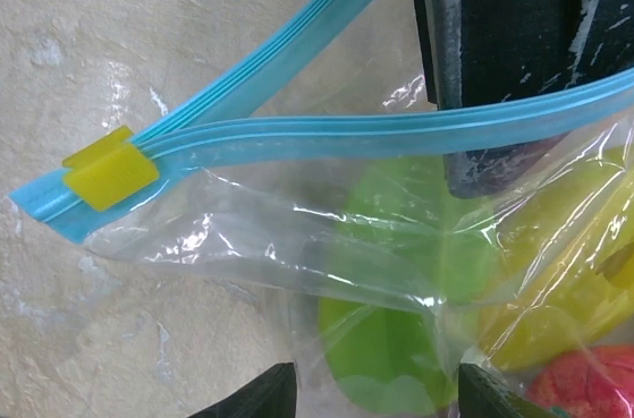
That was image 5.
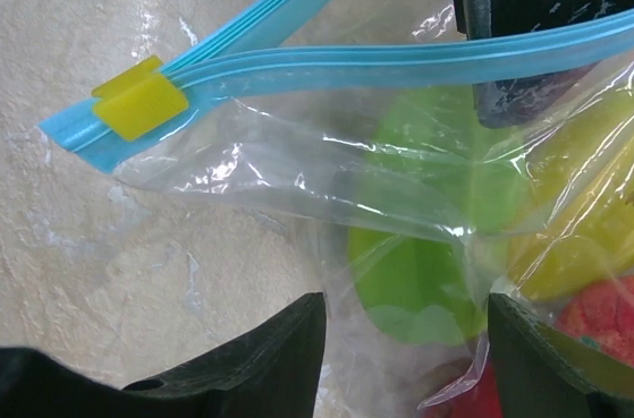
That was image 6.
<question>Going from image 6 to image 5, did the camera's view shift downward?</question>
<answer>No</answer>
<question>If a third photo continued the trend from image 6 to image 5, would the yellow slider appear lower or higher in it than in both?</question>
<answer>Lower</answer>
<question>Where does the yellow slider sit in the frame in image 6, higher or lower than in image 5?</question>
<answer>Higher</answer>
